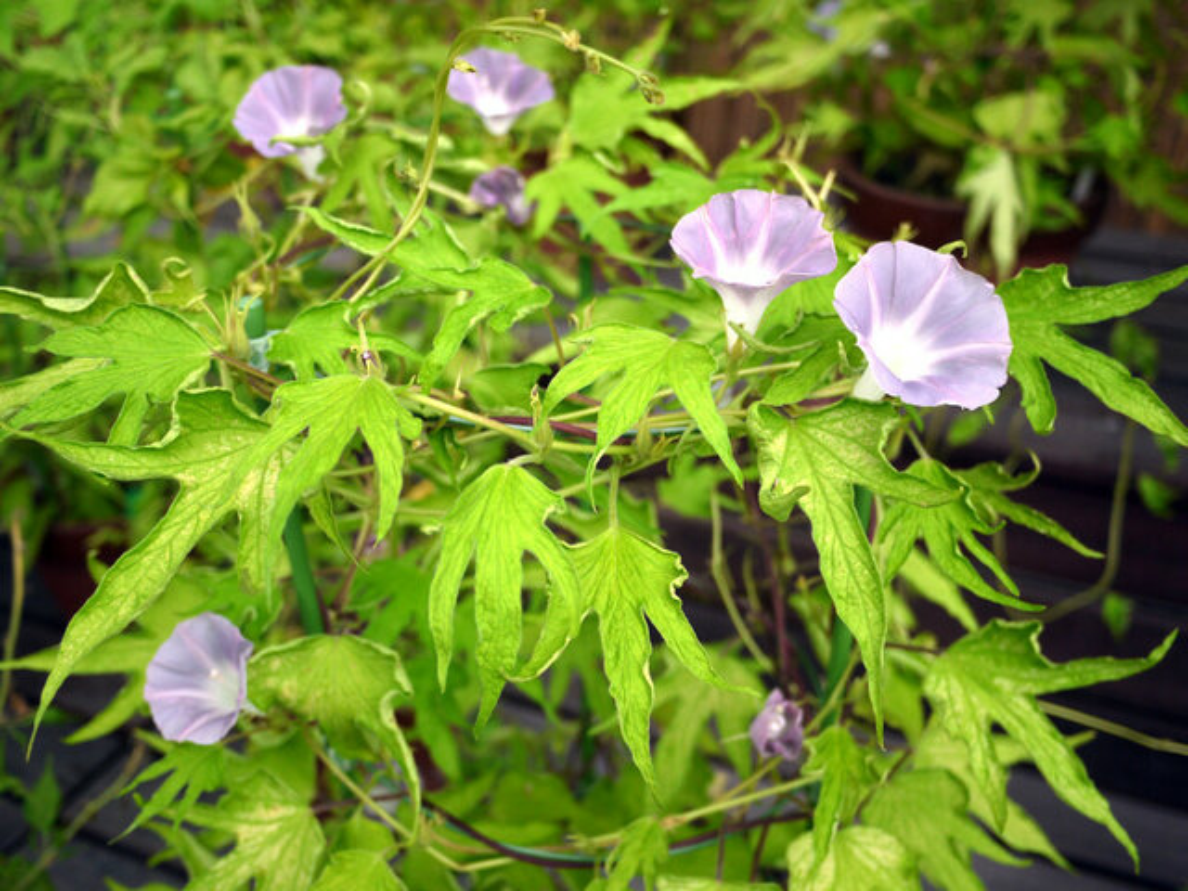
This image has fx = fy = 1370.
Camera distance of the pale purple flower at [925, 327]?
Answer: 43.9 cm
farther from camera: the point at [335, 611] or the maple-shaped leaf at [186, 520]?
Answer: The point at [335, 611]
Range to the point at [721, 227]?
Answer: 45.4 cm
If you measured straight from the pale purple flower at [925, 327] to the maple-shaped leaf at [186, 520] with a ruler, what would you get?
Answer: 24.0 cm
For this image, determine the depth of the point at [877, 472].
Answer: 41.4 cm
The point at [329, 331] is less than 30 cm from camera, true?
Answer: Nope
